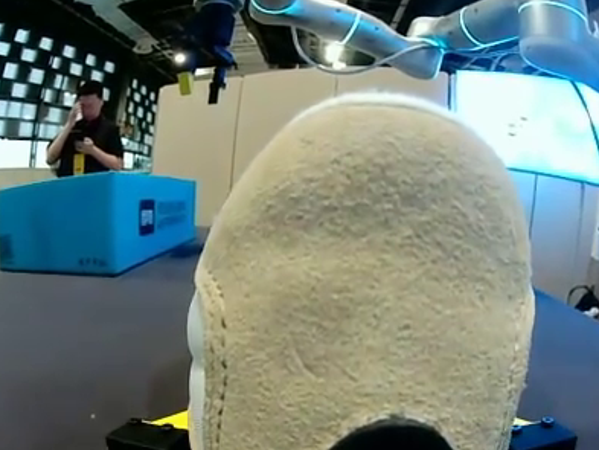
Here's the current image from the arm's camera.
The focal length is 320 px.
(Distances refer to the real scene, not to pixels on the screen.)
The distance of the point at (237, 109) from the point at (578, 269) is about three hundred twelve centimetres.
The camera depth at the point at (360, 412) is four centimetres.
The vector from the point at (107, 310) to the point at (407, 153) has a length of thirty-two centimetres.
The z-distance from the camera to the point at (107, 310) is twenty-seven centimetres.
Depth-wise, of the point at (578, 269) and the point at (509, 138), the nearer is the point at (509, 138).
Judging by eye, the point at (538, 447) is five centimetres from the camera.
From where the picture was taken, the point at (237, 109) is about two hundred forty-seven centimetres away.
